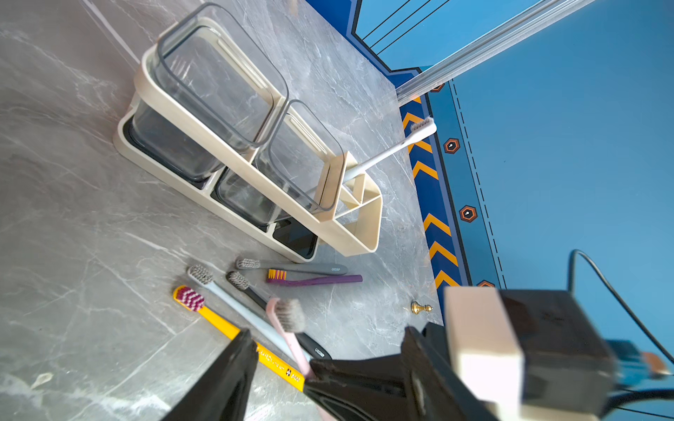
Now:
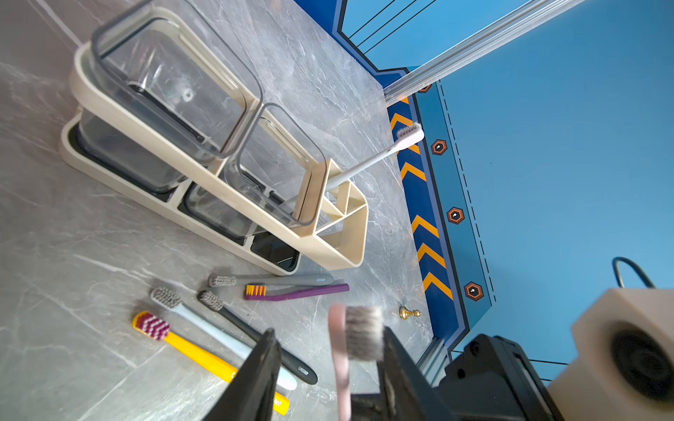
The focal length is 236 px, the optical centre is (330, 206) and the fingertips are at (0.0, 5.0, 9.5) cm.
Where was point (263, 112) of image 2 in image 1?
[289, 108]
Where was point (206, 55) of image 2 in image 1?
[240, 58]
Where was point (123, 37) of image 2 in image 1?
[177, 42]
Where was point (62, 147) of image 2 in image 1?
[117, 139]
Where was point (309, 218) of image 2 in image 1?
[328, 204]
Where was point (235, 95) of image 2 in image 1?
[263, 93]
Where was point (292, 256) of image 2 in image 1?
[309, 246]
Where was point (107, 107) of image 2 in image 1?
[164, 101]
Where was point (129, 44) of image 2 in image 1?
[180, 48]
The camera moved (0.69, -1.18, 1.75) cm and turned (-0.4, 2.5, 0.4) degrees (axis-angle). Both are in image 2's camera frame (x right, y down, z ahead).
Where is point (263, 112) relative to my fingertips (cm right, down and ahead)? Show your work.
In image 1: (289, 108)
Lens distortion: small
Without the rotation = (289, 108) rotated by (0.4, -2.5, -0.4) degrees = (277, 106)
Parallax in x = 277 - 263 = 14 px
Pixels from centre = 277 - 330 = -53 px
Depth = (focal length * move right - pixels from centre * move ahead) / parallax = (236 * 0.69 - (-53) * 1.75) / 14 = (162.84 - (-92.75)) / 14 = 255.59 / 14 = 18.3 cm
Right of the camera: about -5.1 cm
Down from the camera: about -6.8 cm
From the fingertips = (right, down, depth) - fingertips = (-5.1, -6.8, 18.3) - (0.0, 5.0, 9.5) = (-5.1, -11.8, 8.8) cm
Between the fingers? no
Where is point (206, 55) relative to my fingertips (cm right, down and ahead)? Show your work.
In image 1: (240, 58)
Lens distortion: small
Without the rotation = (240, 58) rotated by (0.4, -2.5, -0.4) degrees = (226, 54)
Parallax in x = 226 - 206 = 20 px
Pixels from centre = 226 - 330 = -104 px
Depth = (focal length * move right - pixels from centre * move ahead) / parallax = (236 * 0.69 - (-104) * 1.75) / 20 = (162.84 - (-182)) / 20 = 344.84 / 20 = 17.2 cm
Right of the camera: about -8.9 cm
Down from the camera: about -10.3 cm
From the fingertips = (right, down, depth) - fingertips = (-8.9, -10.3, 17.2) - (0.0, 5.0, 9.5) = (-8.9, -15.3, 7.7) cm
Between the fingers? no
